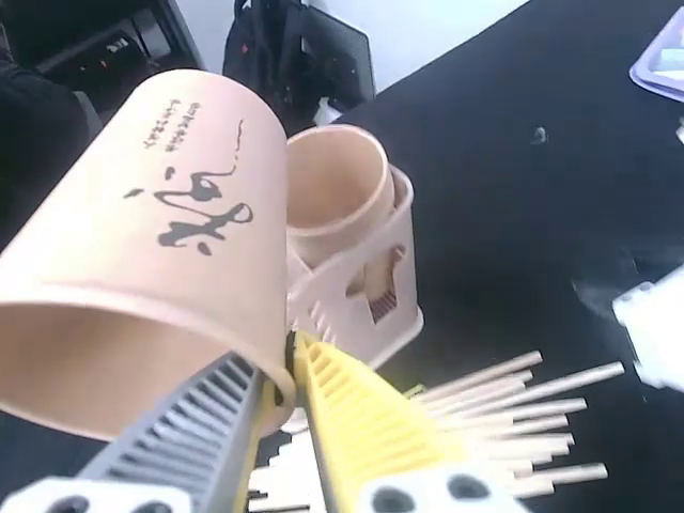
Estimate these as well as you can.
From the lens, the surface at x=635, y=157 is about 46 cm away.
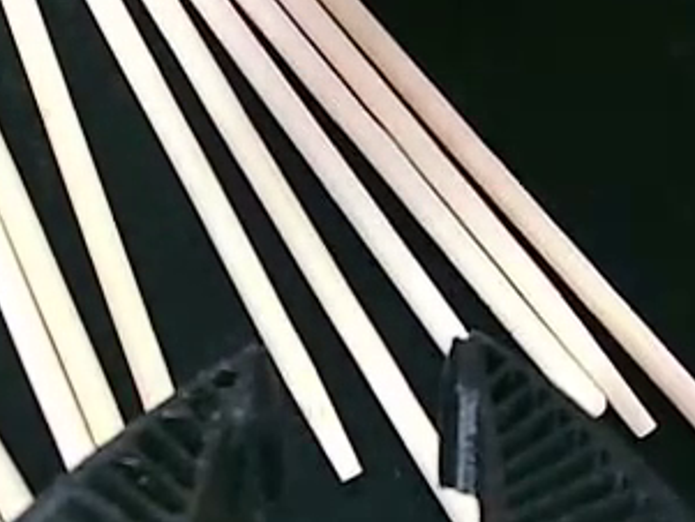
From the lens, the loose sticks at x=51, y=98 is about 18 cm away.
